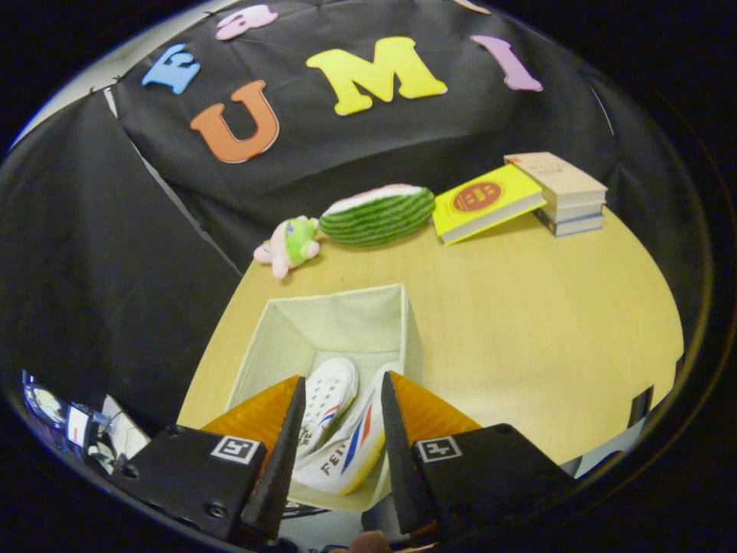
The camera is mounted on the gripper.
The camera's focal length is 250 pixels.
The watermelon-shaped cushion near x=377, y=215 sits 0.561m from the camera.
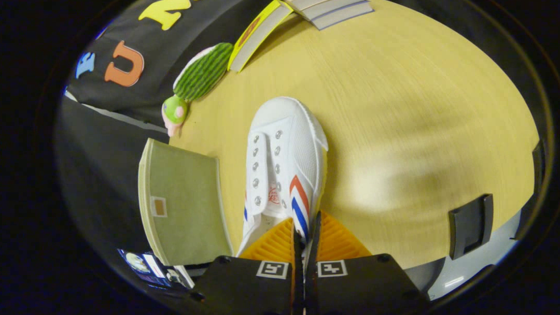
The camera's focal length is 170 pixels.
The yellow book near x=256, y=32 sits 0.316m from the camera.
